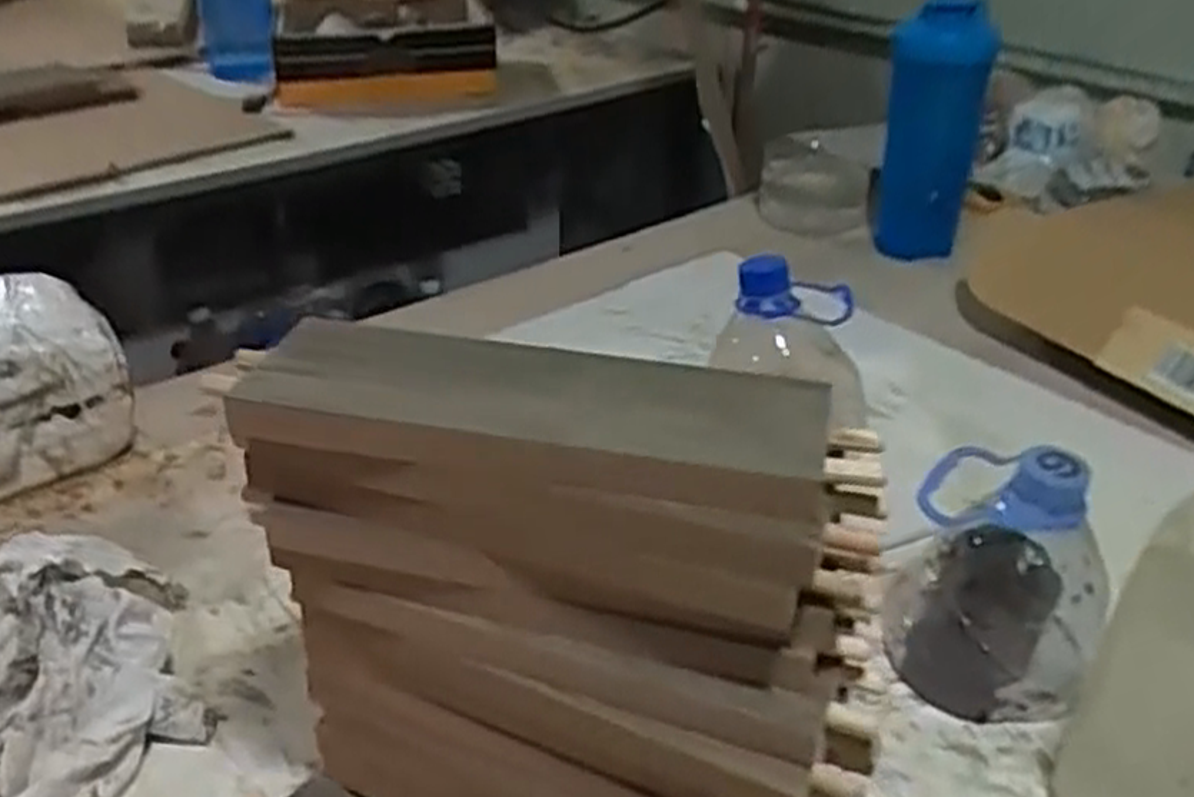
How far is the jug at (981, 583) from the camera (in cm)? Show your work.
Edge pixels: (981, 447), (981, 723)
Actual span ~ 13.3 cm
Span in pixels = 723 - 447 = 276 px
Focal length ~ 1100 px
Depth = focal length * actual span / span in pixels = 1100 * 13.3 / 276 = 53.0 cm
